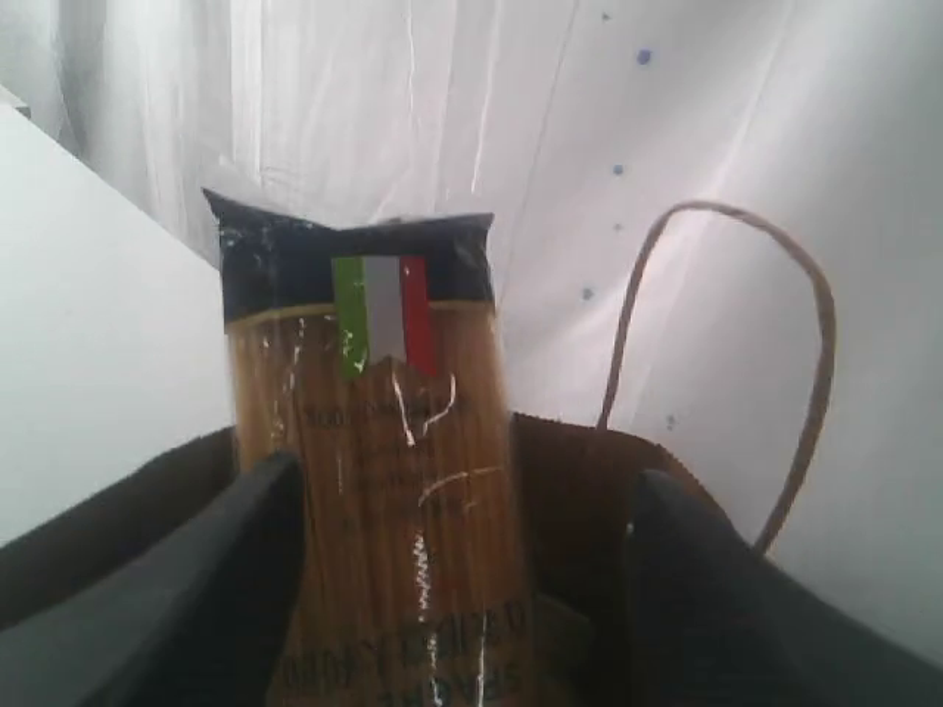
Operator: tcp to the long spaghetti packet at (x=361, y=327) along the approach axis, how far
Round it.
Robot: 9 centimeters.
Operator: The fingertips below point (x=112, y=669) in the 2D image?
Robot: No.
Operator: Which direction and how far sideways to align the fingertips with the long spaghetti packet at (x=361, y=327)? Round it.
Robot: Left by 3 centimeters.
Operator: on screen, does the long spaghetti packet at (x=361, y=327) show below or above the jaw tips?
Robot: Above.
